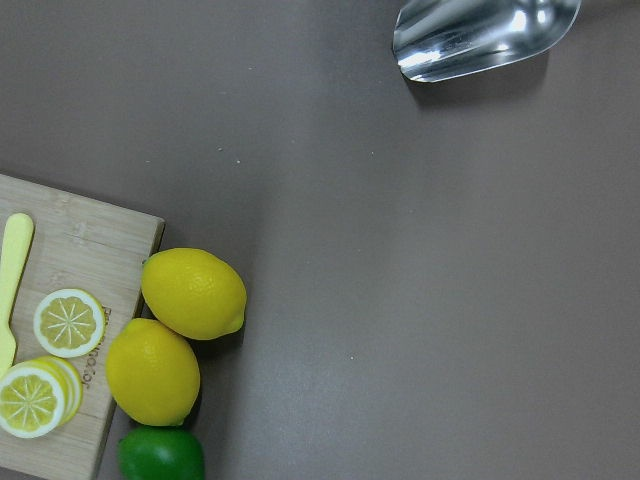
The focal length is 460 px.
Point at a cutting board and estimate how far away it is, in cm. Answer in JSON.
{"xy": [92, 245], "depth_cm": 39.3}
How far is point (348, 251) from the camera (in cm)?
41.1
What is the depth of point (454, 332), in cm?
41.1
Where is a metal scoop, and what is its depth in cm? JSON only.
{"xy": [445, 39], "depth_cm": 39.6}
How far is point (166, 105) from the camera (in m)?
0.412
